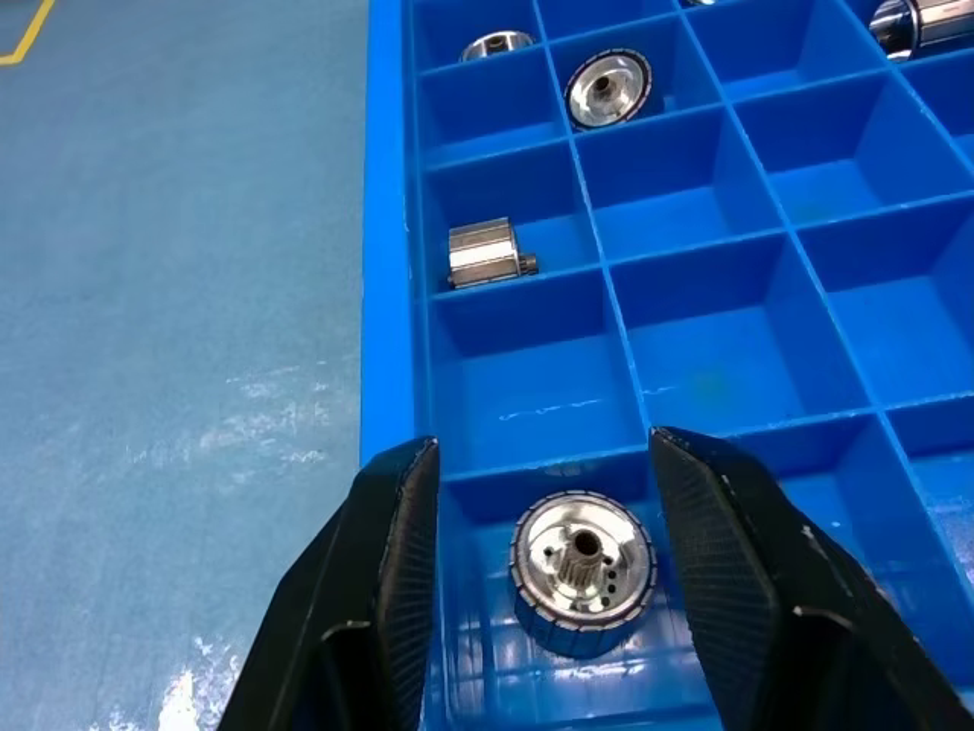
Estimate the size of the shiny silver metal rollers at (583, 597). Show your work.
Actual size ≈ 4.0 cm
Edges: (583, 492), (583, 657)
Apparent size = 657 - 492 = 165 px
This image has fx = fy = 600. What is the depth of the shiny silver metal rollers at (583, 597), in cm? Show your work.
Distance from the camera = focal length * actual size / apparent size = 600 * 4.0 / 165 = 14.5 cm
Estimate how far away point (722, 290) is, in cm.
18.0
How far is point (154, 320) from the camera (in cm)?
24.2
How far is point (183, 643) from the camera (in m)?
0.175
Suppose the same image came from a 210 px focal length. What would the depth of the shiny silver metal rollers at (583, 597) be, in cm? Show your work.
Distance from the camera = focal length * actual size / apparent size = 210 * 4.0 / 165 = 5.1 cm
